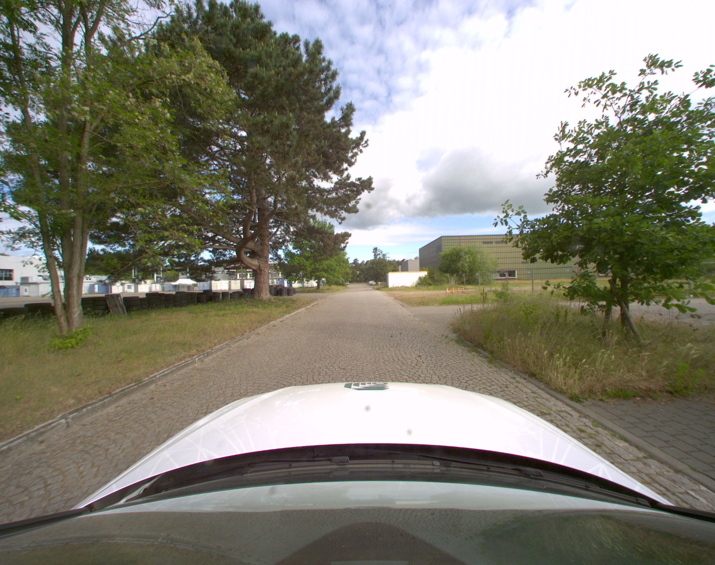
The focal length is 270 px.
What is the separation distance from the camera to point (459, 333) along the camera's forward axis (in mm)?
7360

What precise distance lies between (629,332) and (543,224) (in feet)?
8.57

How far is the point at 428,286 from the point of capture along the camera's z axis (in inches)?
1579

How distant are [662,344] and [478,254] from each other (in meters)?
39.0

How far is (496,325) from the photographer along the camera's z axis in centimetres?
671

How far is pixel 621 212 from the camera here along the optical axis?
504cm

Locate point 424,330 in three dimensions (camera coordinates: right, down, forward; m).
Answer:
(1.85, 1.47, 8.04)

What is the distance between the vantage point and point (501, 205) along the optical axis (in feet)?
19.4

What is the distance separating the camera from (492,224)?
5.73 m

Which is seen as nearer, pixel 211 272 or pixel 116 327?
pixel 116 327

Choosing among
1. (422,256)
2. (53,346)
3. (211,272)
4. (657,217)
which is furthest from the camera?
(422,256)

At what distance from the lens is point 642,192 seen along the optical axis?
5.14 metres

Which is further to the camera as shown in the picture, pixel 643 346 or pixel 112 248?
pixel 112 248

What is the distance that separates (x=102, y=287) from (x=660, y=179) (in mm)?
109968

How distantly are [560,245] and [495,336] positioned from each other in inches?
89.9

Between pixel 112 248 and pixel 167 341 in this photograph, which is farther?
pixel 112 248

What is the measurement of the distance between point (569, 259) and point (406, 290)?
3027cm

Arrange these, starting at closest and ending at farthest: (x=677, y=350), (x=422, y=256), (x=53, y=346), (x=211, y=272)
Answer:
(x=677, y=350)
(x=53, y=346)
(x=211, y=272)
(x=422, y=256)

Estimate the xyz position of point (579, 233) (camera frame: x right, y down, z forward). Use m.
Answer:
(3.88, -0.84, 4.78)

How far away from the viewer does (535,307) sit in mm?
8032

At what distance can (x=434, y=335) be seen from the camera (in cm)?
732

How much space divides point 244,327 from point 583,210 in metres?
9.14

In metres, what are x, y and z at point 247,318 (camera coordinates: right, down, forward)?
(-4.36, 1.40, 10.13)
